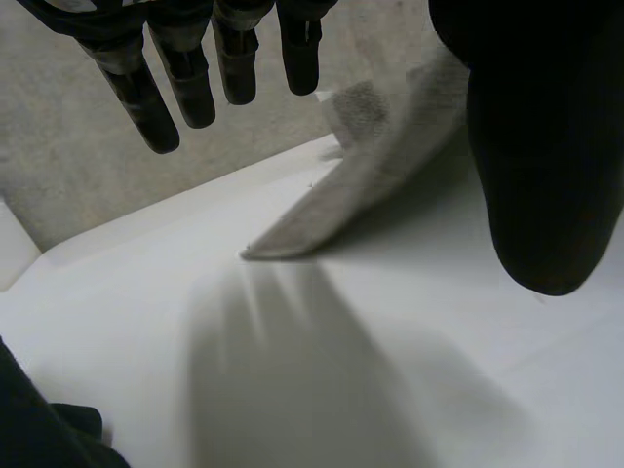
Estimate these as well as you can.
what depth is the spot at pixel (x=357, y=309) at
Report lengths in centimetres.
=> It's 20.8 centimetres away.
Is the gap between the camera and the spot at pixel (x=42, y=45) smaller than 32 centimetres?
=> No
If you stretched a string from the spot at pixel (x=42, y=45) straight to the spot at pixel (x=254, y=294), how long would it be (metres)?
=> About 0.497 metres apart.
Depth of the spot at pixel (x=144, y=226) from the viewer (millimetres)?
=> Close to 481 millimetres.
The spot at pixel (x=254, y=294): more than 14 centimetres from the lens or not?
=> Yes
